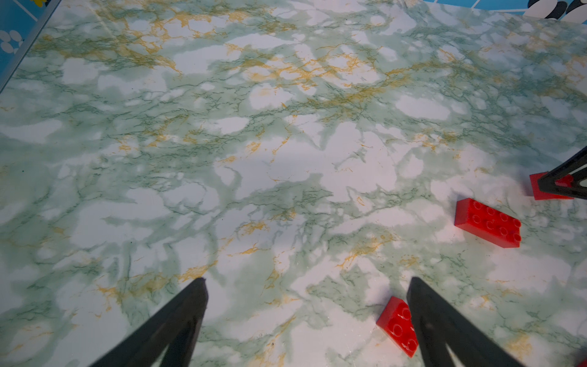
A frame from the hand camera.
Question: The spot at (416, 279) or the spot at (299, 64), farther from camera? Reply in plain English.
Answer: The spot at (299, 64) is further away.

Question: How far from the camera would you say the spot at (143, 194) is, in centimetres? Reply in plain English.
Answer: Its depth is about 22.5 centimetres.

Question: What's the camera's distance to the spot at (383, 198), in centimetres? Reply in plain English.
Answer: The camera is 25.4 centimetres from the spot at (383, 198).

Question: For this image, determine the depth of the spot at (273, 120). Measure in centimetres. Reply in plain English.
Answer: Looks like 27.2 centimetres.

Question: How long would a straight line from the spot at (143, 194) to the spot at (364, 161) be, in centimetres? Reply in plain English.
Answer: About 26.2 centimetres.

Question: Distance of the spot at (444, 274) from the lens, in centimetres? Reply in plain English.
Answer: About 23.2 centimetres from the camera.

Question: How far from the camera would you say the spot at (364, 161) is, in centimetres? Reply in plain English.
Answer: I'd say 26.9 centimetres.

